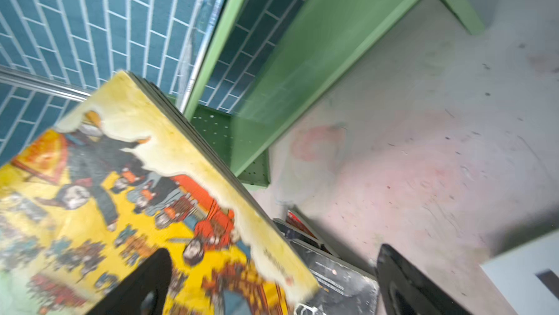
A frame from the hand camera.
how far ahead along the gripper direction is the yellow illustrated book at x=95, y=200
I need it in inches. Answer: ~1.7 in.
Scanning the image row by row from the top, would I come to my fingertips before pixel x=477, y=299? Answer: Yes.
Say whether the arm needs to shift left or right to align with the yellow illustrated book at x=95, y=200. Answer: Left.
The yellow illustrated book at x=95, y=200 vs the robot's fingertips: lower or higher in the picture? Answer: Higher.
